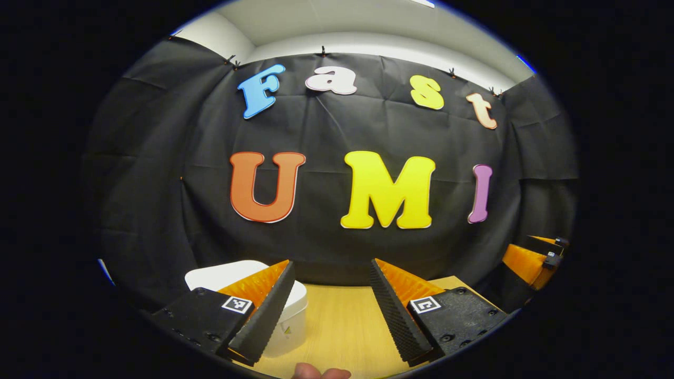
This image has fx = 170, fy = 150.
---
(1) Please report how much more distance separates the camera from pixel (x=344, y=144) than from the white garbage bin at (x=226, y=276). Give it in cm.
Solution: Approx. 31.2 cm
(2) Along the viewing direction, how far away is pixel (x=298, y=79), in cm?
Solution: Approx. 56.7 cm
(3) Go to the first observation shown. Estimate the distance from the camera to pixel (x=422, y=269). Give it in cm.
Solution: Approx. 54.8 cm
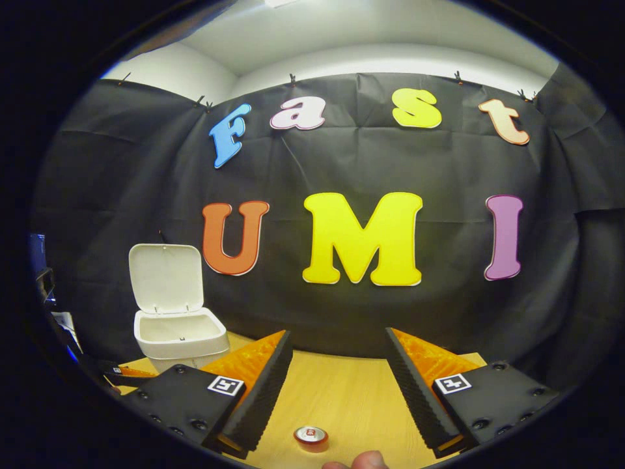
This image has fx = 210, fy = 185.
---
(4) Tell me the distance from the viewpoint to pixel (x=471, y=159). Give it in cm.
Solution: Approx. 54.3 cm
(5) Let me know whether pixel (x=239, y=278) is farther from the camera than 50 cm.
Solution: Yep
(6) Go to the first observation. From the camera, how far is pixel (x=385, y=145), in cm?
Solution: Approx. 56.2 cm
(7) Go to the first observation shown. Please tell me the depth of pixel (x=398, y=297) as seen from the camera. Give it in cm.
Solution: Approx. 7.9 cm
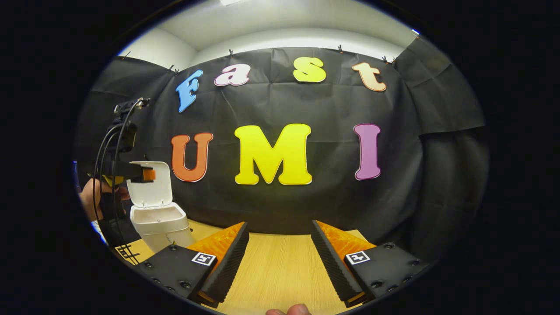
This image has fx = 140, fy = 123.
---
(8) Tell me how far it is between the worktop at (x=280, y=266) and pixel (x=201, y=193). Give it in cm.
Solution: Approx. 58.7 cm
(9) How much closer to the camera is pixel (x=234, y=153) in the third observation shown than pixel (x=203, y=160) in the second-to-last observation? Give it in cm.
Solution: 17.3 cm
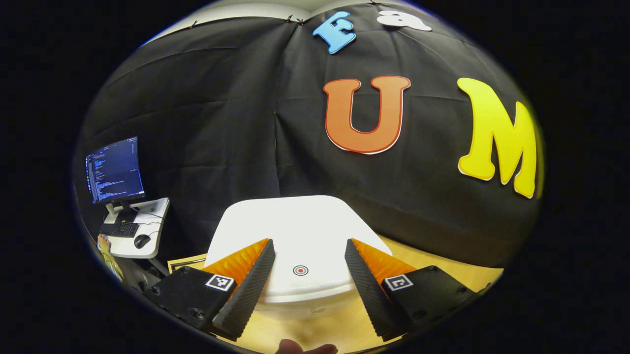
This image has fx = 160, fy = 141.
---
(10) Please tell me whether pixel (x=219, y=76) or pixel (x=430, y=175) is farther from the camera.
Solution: Pixel (x=219, y=76)
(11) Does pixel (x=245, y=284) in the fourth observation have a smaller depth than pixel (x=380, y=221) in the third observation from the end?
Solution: Yep
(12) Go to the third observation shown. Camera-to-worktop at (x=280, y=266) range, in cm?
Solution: Approx. 41.5 cm
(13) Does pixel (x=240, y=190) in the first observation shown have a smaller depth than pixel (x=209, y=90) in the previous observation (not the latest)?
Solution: Yep
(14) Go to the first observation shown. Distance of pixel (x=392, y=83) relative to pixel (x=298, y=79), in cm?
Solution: Approx. 42.0 cm
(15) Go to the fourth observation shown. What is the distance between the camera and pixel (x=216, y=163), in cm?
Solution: Approx. 65.4 cm
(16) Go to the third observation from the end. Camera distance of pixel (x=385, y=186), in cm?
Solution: Approx. 62.1 cm
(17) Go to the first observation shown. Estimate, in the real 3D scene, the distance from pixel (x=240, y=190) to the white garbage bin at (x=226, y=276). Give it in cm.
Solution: Approx. 39.3 cm
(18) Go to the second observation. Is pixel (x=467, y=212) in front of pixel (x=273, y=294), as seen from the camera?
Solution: Yep
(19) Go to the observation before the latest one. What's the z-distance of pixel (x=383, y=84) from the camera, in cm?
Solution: Approx. 63.8 cm
